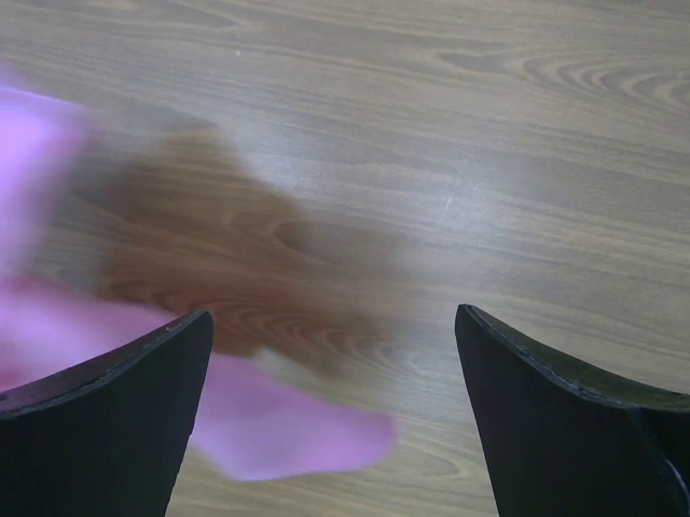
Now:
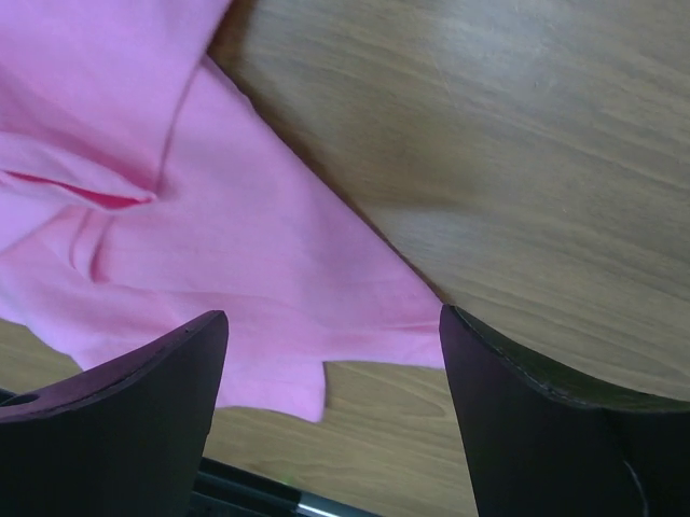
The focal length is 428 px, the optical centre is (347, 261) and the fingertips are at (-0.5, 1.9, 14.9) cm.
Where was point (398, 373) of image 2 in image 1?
[413, 433]
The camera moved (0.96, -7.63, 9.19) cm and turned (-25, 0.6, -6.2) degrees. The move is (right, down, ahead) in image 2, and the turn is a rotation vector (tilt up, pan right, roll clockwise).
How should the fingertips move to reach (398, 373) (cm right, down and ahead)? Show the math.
In image 1: (413, 433)
Lens distortion: small
Corrected for the turn = (413, 433) rotated by (25, -0.6, 6.2) degrees = (396, 243)
Parallax in y = 243 - 373 = -130 px
Pixels from centre = 243 - 261 = -18 px
Depth = (focal length * move down - pixels from centre * move ahead) / parallax = (428 * (-7.63) - (-18) * 9.19) / (-130) = (-3265.64 - (-165.42)) / (-130) = -3100.22 / (-130) = 23.8 cm
Right of the camera = (x - centre x) * depth / focal length = (398 - 347) * 23.8 / 428 = 2.8 cm
Down from the camera = (y - centre y) * depth / focal length = (373 - 261) * 23.8 / 428 = 6.2 cm
Offset = (right, down, depth) - fingertips = (2.8, 6.2, 23.8) - (-0.5, 1.9, 14.9) = (3.3, 4.3, 8.9) cm
Between the fingers? no
